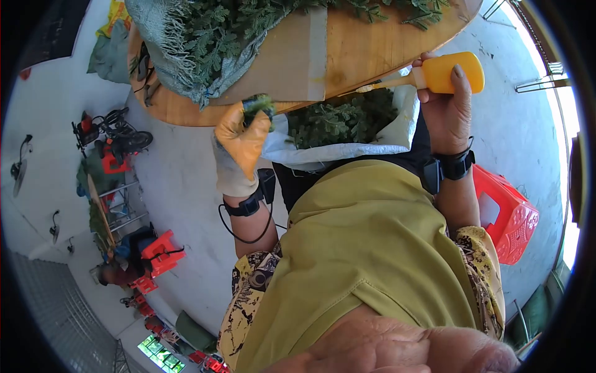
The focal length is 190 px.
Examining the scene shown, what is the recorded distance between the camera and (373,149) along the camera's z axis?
398 millimetres

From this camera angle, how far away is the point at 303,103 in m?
0.299

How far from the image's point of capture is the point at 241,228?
34.5cm

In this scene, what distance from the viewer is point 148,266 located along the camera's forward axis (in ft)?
5.762

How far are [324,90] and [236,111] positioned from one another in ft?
0.452

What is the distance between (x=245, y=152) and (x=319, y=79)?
16.0cm

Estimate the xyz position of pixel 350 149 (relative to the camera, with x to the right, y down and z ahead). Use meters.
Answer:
(0.134, -0.070, 0.420)

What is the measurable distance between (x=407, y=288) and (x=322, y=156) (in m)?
0.345

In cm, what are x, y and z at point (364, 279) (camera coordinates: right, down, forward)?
(7.9, 10.8, 17.8)

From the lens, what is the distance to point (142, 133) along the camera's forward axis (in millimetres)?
1755

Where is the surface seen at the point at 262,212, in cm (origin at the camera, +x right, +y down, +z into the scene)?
(-5.7, 6.1, 36.2)

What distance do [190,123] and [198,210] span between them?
1.584 m

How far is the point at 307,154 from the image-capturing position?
46.3 cm

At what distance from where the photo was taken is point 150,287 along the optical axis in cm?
351.3

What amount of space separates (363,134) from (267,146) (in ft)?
0.839

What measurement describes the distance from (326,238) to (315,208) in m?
0.076

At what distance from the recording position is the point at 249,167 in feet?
0.876

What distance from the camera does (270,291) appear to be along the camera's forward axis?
0.227 meters
